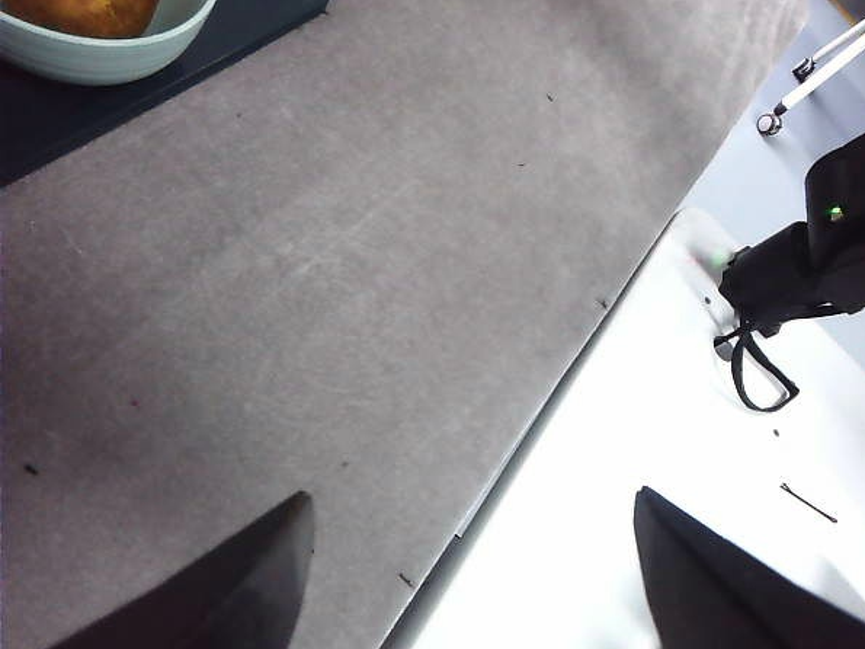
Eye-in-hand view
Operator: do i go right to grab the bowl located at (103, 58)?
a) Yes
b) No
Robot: b) No
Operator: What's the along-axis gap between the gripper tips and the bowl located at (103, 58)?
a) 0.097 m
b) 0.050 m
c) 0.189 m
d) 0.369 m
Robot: c) 0.189 m
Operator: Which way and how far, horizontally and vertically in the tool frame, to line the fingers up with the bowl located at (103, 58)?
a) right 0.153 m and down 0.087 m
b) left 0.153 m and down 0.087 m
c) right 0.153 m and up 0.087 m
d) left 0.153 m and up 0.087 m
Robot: d) left 0.153 m and up 0.087 m
